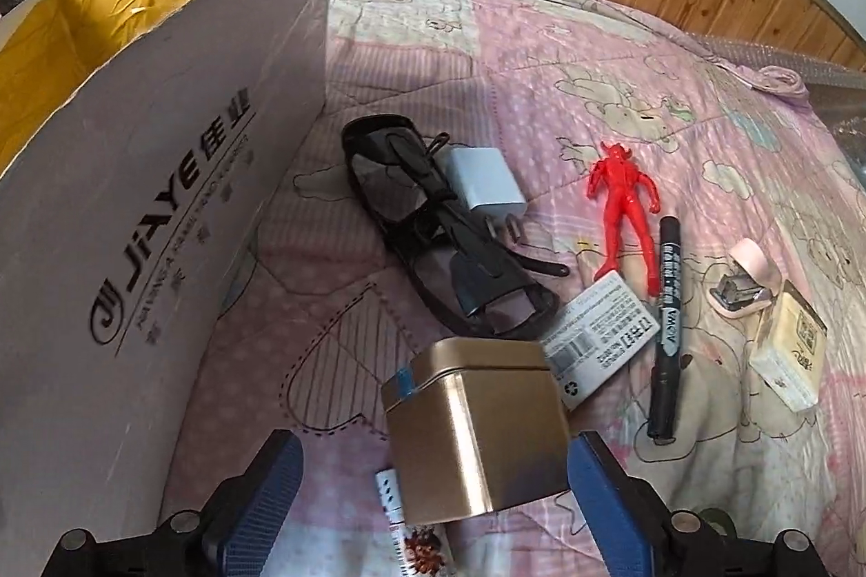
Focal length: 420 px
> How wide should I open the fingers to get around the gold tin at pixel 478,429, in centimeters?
I'd put it at 6.0cm.
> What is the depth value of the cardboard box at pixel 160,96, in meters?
0.086m or so.
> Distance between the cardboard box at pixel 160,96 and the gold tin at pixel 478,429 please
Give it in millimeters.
Around 133mm.
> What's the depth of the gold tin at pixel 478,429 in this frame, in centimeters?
It's 12.0cm away.
